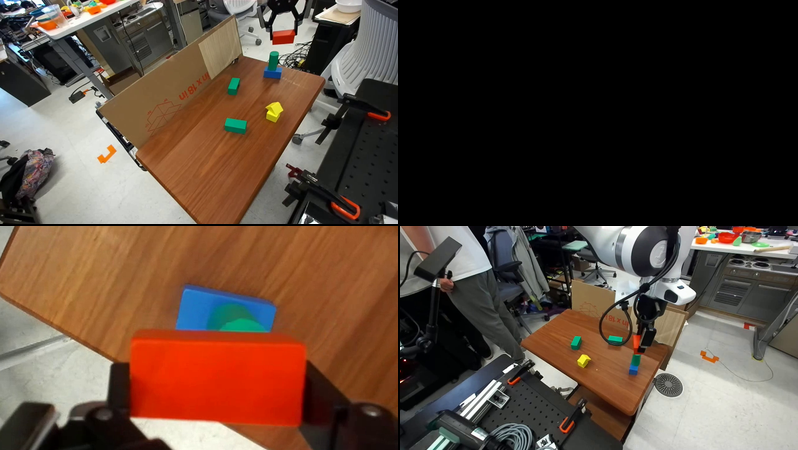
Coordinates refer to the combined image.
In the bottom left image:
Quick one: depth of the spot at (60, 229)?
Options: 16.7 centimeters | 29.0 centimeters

29.0 centimeters

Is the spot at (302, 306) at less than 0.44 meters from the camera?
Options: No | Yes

Yes

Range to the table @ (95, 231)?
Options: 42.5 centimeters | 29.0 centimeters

29.0 centimeters

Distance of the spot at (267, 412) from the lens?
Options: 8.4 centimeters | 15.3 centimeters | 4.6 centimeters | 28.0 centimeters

15.3 centimeters

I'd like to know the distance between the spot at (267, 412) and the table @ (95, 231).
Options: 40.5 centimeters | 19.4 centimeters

19.4 centimeters

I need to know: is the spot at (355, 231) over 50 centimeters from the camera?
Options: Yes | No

No

